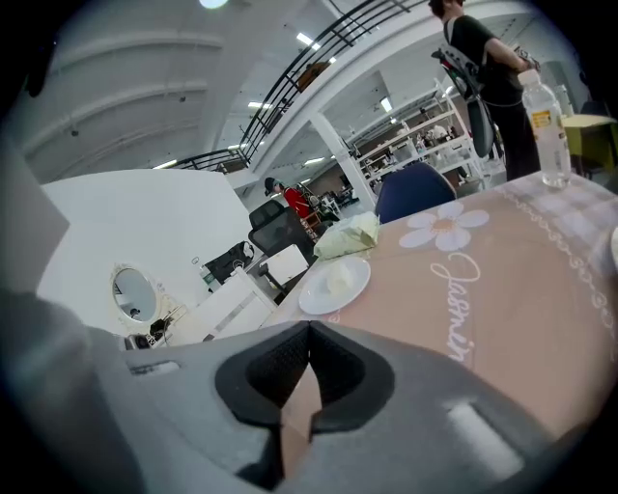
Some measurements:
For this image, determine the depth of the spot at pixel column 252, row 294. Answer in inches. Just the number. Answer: 21.7
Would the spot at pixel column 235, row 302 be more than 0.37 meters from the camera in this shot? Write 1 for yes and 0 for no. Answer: 1
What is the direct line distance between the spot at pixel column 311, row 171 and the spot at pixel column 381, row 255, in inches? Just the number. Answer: 199.8
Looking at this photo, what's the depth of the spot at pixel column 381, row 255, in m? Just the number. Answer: 0.264
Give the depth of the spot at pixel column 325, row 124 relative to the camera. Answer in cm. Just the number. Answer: 209.8
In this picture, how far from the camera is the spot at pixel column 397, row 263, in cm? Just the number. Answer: 21.7
